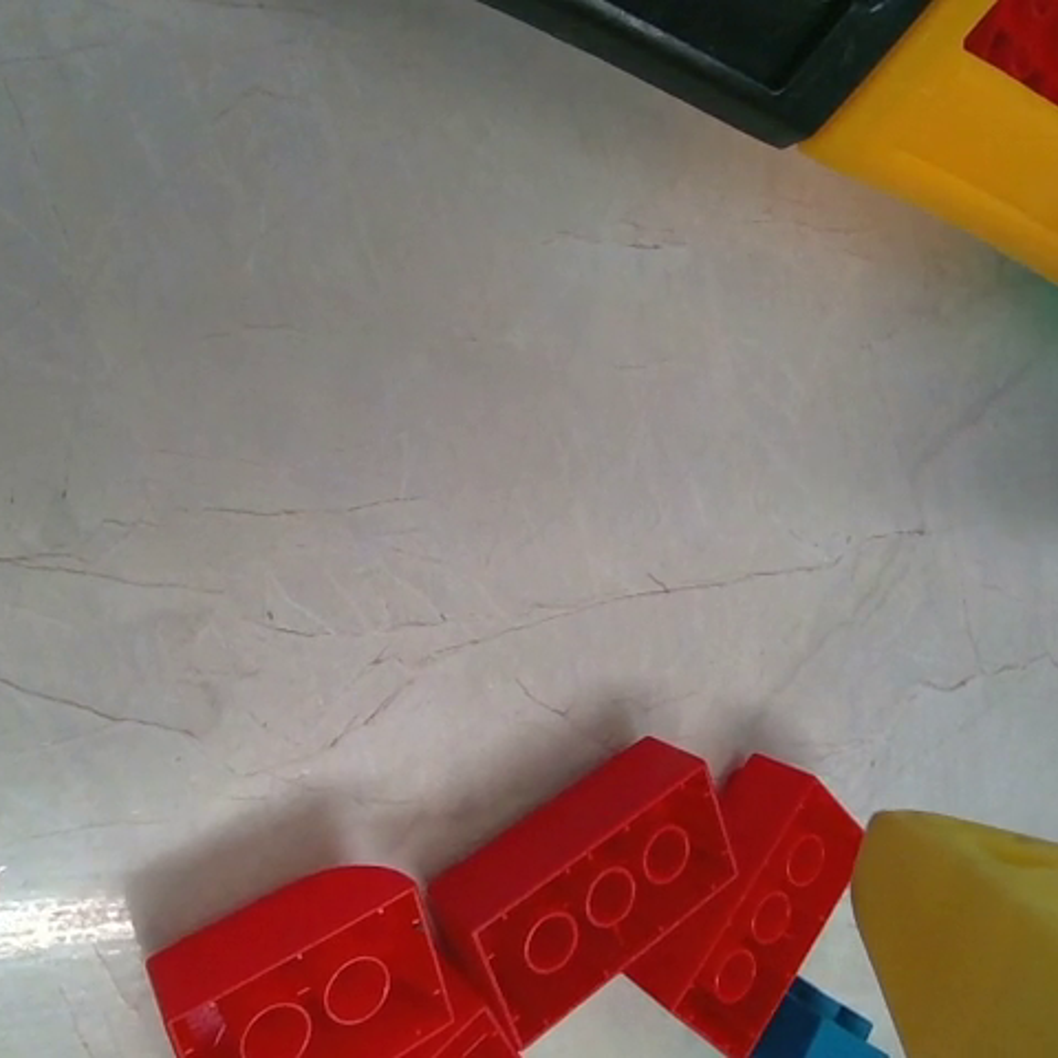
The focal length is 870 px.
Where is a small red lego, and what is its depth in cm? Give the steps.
Location: (556, 904)
Edges: (465, 973), (712, 798)
Size in pixels = √((712 - 465)² + (973 - 798)²) = 303 px
Real size ≈ 6.5 cm
Depth = focal length · real size / size in pixels = 870 · 6.5 / 303 = 18.7 cm
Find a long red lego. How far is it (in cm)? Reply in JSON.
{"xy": [724, 970], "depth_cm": 19.8}
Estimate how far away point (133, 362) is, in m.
0.15
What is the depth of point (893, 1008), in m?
0.09
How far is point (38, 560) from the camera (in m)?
0.14
